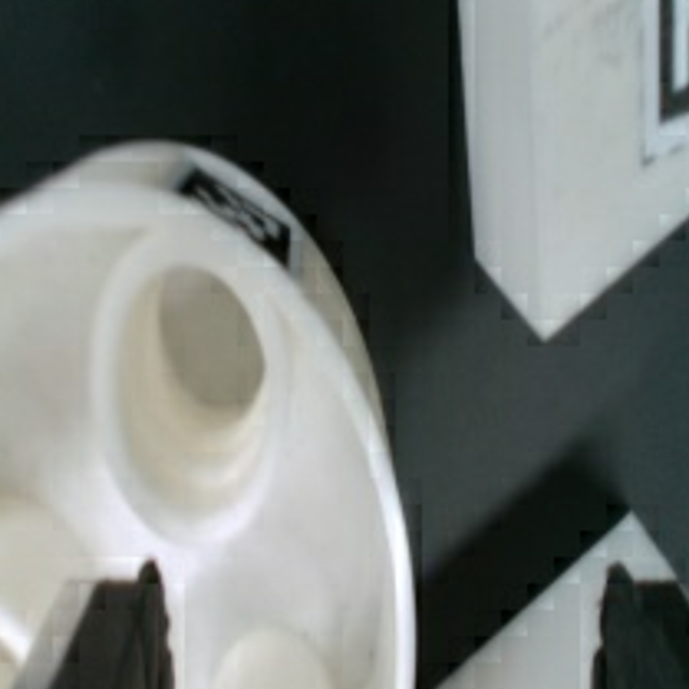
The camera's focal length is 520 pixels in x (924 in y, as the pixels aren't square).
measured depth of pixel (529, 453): 0.130 m
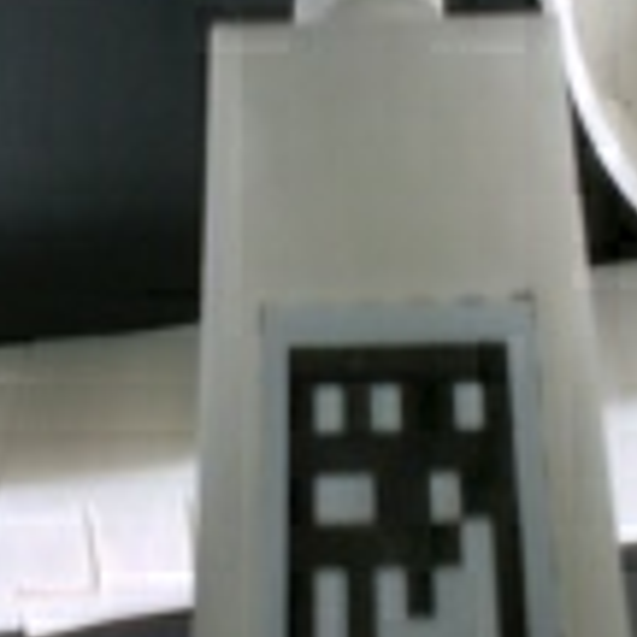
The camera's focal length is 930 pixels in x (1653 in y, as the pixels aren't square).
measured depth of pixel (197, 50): 0.189 m
